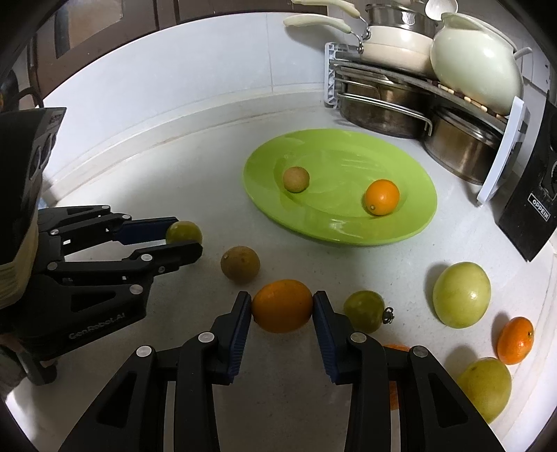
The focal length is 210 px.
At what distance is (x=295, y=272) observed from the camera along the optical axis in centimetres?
16.4

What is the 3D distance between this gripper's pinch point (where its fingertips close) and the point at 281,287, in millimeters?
17

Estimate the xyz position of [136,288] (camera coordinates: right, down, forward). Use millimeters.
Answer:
(-72, 24, 87)

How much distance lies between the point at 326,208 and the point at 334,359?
0.503 ft

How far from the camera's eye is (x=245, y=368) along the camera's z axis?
4.69 inches

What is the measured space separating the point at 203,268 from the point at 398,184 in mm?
227

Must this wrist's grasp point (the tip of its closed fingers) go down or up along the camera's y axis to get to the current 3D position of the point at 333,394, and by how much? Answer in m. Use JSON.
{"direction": "down", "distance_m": 0.060}

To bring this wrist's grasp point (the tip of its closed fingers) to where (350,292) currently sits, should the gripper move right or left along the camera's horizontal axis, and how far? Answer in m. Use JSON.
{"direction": "right", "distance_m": 0.049}

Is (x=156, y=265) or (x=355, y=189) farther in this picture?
(x=355, y=189)

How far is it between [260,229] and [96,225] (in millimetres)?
141

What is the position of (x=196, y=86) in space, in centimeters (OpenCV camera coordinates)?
(-17.0, -30.7, 32.5)

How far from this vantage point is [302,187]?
0.209 metres

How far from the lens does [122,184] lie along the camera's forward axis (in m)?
0.281

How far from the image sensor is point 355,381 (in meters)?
0.063

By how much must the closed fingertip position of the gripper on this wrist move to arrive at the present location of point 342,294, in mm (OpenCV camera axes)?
(44, 4, 21)

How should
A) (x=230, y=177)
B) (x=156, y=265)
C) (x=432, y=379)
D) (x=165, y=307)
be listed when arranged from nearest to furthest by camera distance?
1. (x=432, y=379)
2. (x=156, y=265)
3. (x=165, y=307)
4. (x=230, y=177)

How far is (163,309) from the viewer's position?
147 millimetres

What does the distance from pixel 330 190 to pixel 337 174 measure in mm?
35

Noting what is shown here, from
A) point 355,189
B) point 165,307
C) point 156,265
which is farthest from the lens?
point 355,189

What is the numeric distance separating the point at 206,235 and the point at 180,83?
348 mm

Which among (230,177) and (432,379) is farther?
(230,177)

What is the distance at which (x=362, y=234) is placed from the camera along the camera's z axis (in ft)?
0.533

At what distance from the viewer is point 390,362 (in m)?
0.064

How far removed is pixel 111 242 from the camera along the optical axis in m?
0.198

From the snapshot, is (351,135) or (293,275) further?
(351,135)

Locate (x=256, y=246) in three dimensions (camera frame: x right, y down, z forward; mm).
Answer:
(-21, 6, 183)

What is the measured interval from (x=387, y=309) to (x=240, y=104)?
0.444m
